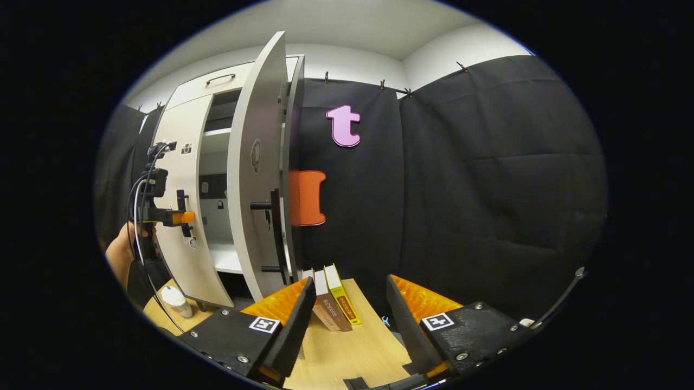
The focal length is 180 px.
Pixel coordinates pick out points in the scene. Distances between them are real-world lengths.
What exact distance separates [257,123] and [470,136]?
2.671 feet

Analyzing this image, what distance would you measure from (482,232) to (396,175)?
574mm

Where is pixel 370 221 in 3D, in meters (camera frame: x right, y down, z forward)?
(0.121, 0.137, 0.919)

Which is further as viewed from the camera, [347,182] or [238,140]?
[347,182]

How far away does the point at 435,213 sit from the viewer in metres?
0.79

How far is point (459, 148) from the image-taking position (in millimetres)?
658

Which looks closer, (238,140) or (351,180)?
(238,140)

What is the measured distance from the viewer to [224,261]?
434 mm

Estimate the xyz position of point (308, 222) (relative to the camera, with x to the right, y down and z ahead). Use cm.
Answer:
(-19.6, 13.3, 84.3)

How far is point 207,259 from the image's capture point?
33.4cm

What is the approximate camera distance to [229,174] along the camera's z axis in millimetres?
146

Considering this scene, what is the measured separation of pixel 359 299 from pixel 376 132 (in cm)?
97.4

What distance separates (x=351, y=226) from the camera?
2.953 feet

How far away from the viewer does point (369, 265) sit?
3.036ft

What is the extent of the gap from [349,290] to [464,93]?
4.075 ft

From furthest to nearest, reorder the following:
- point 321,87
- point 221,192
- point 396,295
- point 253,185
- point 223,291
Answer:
point 321,87 → point 221,192 → point 223,291 → point 253,185 → point 396,295

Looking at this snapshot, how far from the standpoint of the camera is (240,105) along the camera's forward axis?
0.14m

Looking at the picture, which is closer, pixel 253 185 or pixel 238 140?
pixel 238 140

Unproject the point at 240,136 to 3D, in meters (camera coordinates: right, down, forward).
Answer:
(-0.112, -0.075, 0.144)

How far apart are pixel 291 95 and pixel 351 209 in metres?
0.67

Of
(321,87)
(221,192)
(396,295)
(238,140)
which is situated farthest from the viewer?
(321,87)

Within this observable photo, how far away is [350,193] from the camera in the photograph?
0.90 metres

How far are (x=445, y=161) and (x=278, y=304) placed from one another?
0.88 m
